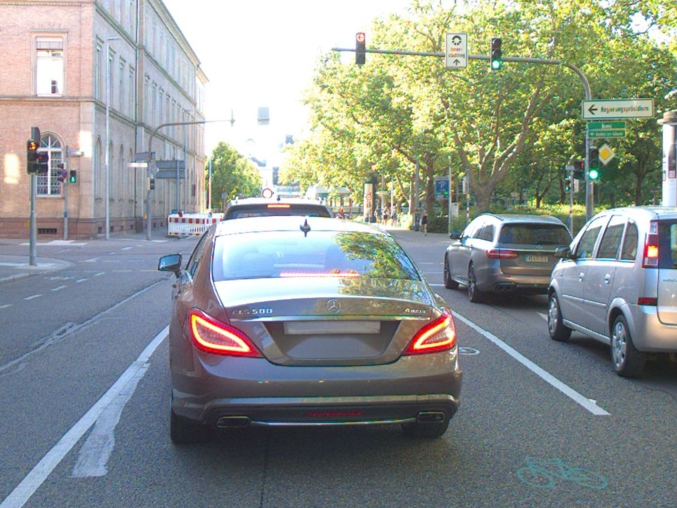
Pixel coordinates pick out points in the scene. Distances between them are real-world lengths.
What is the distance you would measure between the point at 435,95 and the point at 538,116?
1433 centimetres

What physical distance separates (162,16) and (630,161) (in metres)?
30.5

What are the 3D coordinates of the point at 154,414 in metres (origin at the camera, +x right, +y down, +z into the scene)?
(-1.38, 1.14, 7.45)

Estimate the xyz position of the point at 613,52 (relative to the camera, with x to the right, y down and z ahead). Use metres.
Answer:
(13.12, -9.14, 47.26)

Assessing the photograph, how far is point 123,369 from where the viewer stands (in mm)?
9523

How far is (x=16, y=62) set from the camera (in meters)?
43.4

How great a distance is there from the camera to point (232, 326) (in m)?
5.66

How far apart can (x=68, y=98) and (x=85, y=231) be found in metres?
5.72

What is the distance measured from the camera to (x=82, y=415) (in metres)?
7.49

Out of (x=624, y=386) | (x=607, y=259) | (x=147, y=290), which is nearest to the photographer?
(x=624, y=386)

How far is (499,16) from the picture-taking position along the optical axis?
44507 mm

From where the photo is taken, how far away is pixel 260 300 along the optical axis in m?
5.70

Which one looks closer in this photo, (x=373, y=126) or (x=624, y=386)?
(x=624, y=386)

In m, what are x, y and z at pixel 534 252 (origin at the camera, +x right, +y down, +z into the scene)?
(3.18, -0.02, 16.25)

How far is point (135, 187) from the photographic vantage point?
182 feet

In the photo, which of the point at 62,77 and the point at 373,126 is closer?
the point at 62,77

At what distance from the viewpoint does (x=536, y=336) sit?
40.5ft

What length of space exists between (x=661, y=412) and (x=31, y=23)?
40.5 meters

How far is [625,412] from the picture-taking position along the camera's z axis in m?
7.73

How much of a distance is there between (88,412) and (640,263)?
5.22m

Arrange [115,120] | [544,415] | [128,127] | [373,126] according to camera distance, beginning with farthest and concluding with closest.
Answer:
1. [373,126]
2. [128,127]
3. [115,120]
4. [544,415]

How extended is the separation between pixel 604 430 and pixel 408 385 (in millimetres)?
2162

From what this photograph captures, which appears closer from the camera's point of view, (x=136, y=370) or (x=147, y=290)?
(x=136, y=370)
